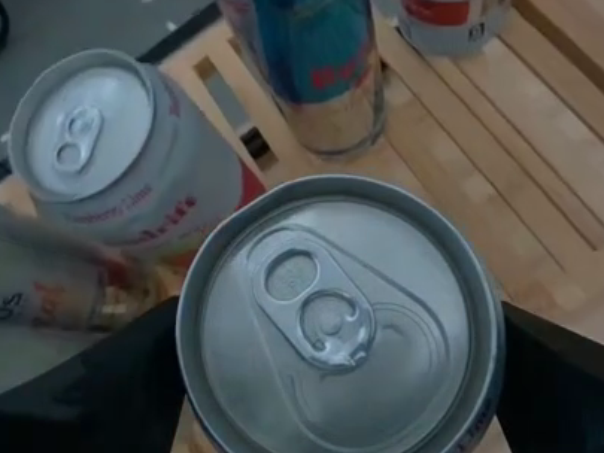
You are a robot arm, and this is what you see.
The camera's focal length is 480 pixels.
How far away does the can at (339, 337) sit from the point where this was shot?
7.7 centimeters
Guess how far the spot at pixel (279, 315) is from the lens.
7.9 centimeters
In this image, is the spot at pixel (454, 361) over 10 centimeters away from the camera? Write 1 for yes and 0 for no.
0
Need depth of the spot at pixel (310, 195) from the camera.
8.9 centimeters
